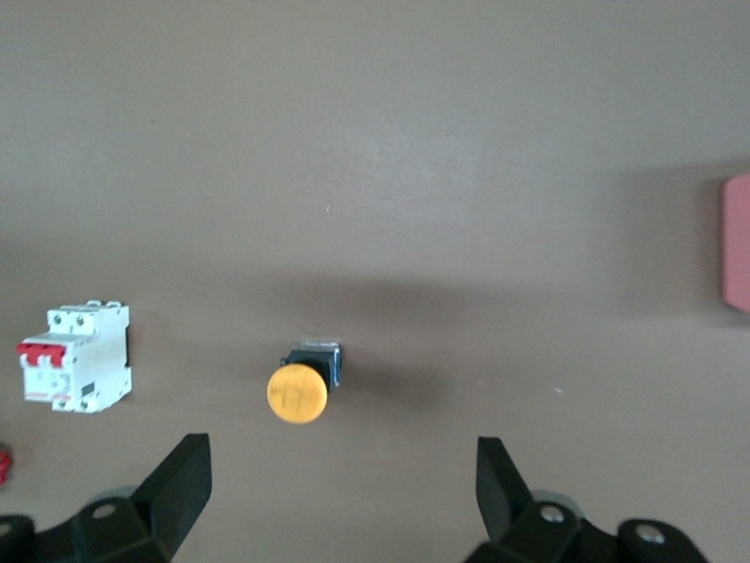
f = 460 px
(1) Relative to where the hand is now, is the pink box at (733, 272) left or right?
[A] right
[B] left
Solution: A
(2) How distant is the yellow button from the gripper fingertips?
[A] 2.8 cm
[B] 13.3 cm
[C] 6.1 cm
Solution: B
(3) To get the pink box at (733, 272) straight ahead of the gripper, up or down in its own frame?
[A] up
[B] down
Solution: A
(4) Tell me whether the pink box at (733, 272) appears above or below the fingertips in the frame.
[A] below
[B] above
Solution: B
